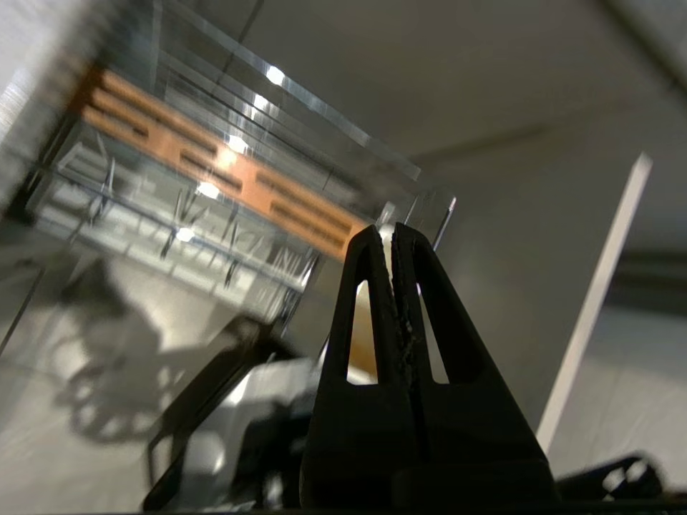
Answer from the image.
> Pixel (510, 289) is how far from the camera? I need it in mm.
The camera is 429mm from pixel (510, 289).
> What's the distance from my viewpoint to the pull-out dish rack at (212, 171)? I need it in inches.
Depth: 17.9in.
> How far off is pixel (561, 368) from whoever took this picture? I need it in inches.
It's roughly 13.3in from the lens.
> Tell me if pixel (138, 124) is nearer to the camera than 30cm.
no
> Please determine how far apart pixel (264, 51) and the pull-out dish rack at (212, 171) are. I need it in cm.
My estimate is 21.6cm.
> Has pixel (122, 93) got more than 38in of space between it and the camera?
no
